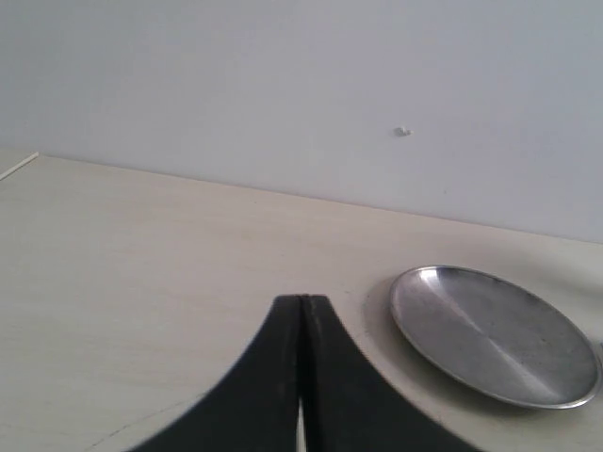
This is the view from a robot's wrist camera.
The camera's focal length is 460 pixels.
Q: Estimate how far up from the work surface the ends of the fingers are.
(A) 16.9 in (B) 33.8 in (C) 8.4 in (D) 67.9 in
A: C
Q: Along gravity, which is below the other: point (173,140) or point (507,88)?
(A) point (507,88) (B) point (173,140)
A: B
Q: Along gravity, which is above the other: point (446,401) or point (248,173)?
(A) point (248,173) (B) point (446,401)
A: A
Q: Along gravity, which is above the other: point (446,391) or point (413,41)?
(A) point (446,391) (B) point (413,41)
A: B
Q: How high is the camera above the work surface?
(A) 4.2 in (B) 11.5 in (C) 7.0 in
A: B
